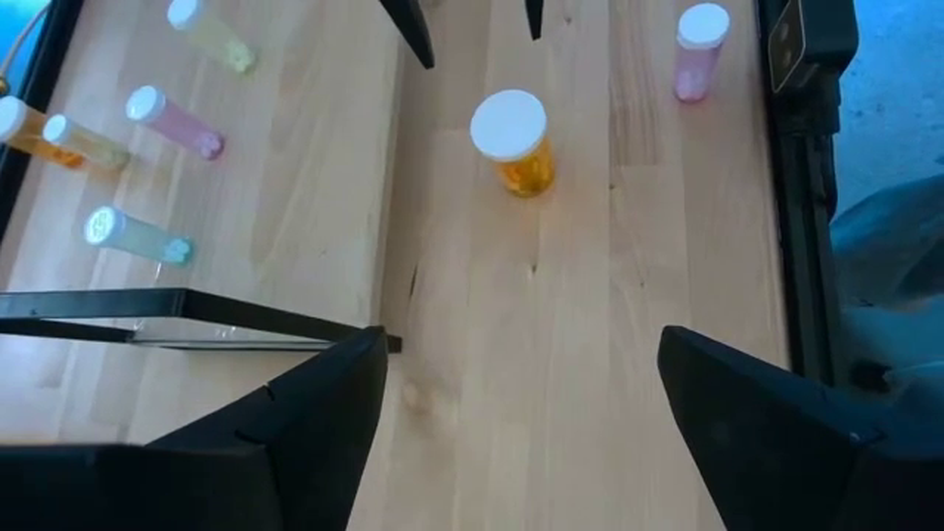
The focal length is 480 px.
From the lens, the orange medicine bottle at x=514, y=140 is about 0.280 metres away.
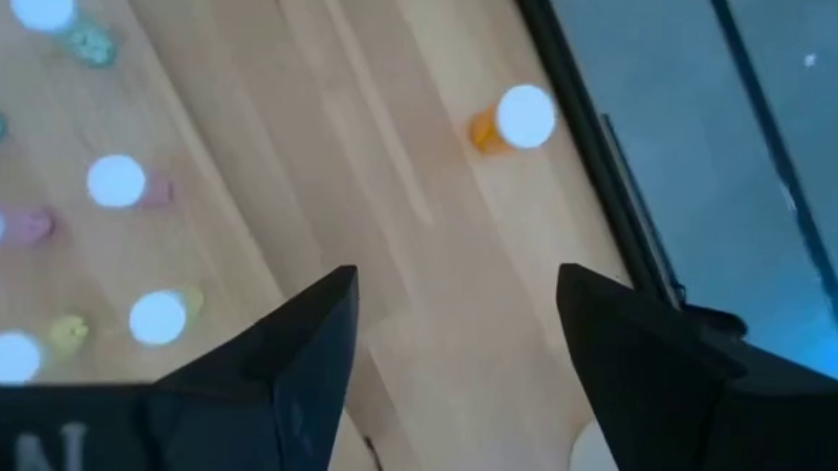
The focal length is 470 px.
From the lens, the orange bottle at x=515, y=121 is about 0.331 metres away.
